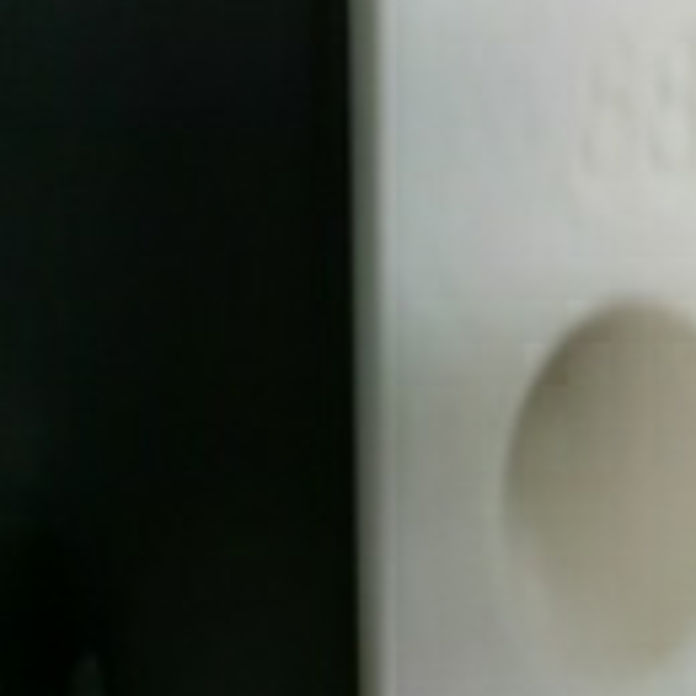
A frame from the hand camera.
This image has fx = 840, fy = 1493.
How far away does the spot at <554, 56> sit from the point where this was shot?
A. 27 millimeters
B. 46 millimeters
B.
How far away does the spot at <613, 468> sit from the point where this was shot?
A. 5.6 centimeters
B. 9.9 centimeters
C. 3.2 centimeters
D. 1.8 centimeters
A.
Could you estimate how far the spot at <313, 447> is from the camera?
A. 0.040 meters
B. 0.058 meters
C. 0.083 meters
C.
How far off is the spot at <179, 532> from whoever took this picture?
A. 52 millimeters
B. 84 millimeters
B.
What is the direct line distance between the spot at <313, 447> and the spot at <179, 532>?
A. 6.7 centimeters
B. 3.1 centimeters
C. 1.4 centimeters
C.
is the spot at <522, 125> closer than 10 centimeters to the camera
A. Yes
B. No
A.
